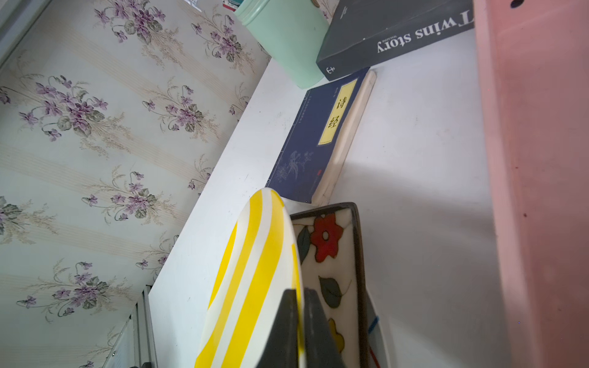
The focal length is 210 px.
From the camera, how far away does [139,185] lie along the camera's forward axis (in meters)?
0.508

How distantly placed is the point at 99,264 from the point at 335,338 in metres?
0.592

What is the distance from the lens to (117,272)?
0.506 meters

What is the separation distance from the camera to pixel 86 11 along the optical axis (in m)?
0.406

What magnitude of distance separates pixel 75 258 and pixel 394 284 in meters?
0.642

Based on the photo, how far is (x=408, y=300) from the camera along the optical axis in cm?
15.6

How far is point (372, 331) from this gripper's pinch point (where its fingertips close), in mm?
104

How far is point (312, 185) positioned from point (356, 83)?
0.460 feet

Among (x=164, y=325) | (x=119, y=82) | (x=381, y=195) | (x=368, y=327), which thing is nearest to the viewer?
(x=368, y=327)

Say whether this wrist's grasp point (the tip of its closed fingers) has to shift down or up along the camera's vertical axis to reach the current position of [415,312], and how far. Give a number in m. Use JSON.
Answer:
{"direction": "down", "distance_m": 0.037}

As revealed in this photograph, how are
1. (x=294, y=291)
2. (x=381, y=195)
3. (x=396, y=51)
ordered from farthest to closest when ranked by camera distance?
(x=396, y=51), (x=381, y=195), (x=294, y=291)

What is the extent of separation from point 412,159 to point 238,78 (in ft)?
1.878

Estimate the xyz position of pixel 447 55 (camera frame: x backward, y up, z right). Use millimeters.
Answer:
(-218, 126, 160)

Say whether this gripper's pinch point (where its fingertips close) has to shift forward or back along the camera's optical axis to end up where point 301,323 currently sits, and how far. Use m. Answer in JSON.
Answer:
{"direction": "back", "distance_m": 0.019}

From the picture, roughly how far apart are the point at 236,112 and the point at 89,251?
0.478 m

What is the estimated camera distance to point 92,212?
1.516 feet

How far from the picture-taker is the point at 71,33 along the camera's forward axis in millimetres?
400

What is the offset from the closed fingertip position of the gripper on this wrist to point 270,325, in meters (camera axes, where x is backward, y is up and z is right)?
(-0.020, -0.024, -0.015)

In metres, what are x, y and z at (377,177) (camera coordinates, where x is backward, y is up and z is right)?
(-0.215, 0.005, 0.084)

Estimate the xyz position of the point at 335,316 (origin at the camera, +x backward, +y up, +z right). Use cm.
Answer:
(-16.7, -10.1, 3.1)

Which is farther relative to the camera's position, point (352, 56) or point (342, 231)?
point (352, 56)

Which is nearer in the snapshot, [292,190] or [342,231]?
[342,231]

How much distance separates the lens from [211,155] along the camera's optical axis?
602 mm

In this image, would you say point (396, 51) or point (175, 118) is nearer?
point (396, 51)

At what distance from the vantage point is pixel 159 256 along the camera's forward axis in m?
0.559

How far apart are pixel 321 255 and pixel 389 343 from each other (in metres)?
0.079

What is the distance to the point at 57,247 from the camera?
43.5 cm
